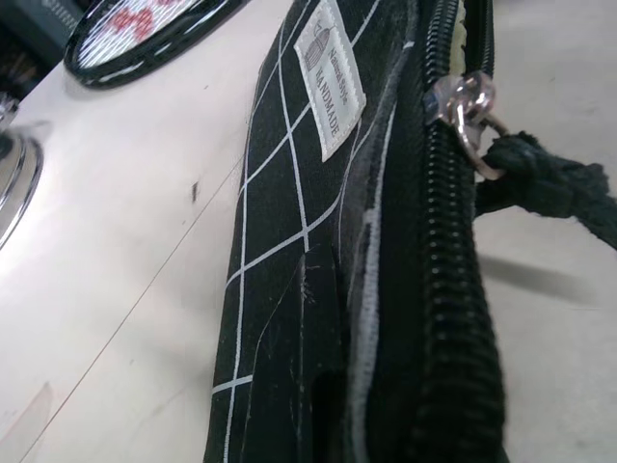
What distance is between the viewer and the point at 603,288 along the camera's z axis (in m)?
0.100

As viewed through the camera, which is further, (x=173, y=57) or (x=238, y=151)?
(x=173, y=57)

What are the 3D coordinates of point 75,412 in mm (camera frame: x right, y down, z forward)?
(-100, 77, 161)

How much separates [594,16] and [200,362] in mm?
204

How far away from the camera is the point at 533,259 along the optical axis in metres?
0.111

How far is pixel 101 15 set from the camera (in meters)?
0.415

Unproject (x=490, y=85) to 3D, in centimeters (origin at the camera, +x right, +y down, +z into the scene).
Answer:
(3.2, -2.6, 6.6)

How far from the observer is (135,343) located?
0.167 m

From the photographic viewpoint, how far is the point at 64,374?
17.6 cm

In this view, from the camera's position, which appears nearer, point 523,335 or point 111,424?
point 523,335

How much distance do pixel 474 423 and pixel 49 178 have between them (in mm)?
352

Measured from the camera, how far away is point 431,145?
0.213 ft

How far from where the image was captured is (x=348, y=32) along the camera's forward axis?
125 millimetres

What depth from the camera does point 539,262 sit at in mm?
110

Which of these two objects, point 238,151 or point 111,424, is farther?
point 238,151

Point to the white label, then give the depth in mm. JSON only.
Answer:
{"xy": [330, 77], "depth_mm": 134}

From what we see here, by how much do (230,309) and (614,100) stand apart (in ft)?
0.514

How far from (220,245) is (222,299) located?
0.092 feet
